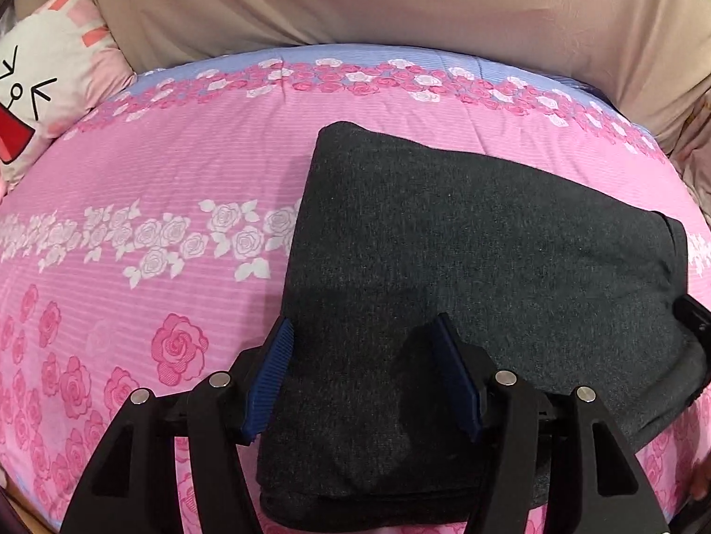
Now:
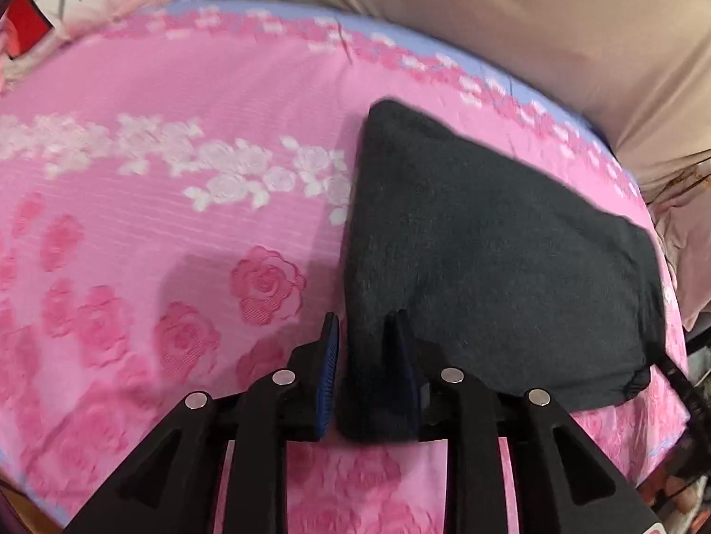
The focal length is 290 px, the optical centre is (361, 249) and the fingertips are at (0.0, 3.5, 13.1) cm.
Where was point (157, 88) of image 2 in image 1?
[113, 177]
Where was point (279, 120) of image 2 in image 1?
[201, 184]
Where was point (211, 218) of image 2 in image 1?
[140, 293]
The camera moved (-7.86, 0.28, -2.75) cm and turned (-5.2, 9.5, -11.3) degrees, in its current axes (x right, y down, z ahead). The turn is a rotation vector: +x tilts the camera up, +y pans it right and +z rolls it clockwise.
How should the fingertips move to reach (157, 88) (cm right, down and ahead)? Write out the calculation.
Match in image 1: (113, 177)
Lens distortion: too large to triangulate
Depth by eye ≈ 18.0 cm
Right of the camera ≈ -18.2 cm
Down from the camera ≈ -14.3 cm
From the fingertips = (right, down, depth) − fingertips = (-18.2, -14.3, 18.0) − (0.0, 3.5, 13.1) = (-18.2, -17.8, 4.9) cm
If I closed now, would that point be between the fingertips? no
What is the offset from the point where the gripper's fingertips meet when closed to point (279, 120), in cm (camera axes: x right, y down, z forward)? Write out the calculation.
Match in image 1: (201, 184)
Lens distortion: too large to triangulate
Depth by eye ≈ 19.5 cm
Right of the camera ≈ -6.1 cm
Down from the camera ≈ -9.6 cm
From the fingertips = (right, down, depth) − fingertips = (-6.1, -9.6, 19.5) − (0.0, 3.5, 13.1) = (-6.1, -13.1, 6.4) cm
If I closed now, would that point be between the fingertips? no
